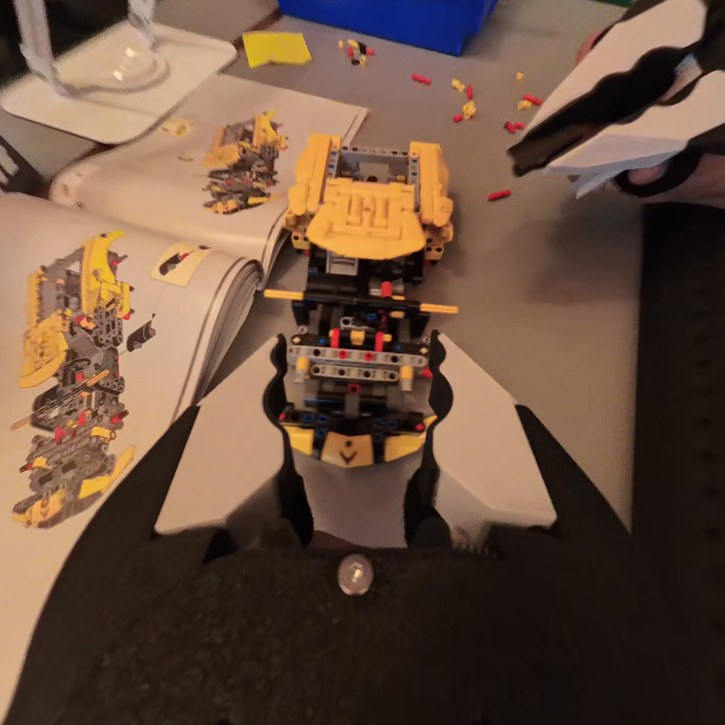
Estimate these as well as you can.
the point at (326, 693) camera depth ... 3.8 cm
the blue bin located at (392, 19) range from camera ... 39.2 cm
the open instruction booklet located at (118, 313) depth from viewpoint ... 19.1 cm
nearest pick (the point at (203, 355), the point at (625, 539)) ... the point at (625, 539)
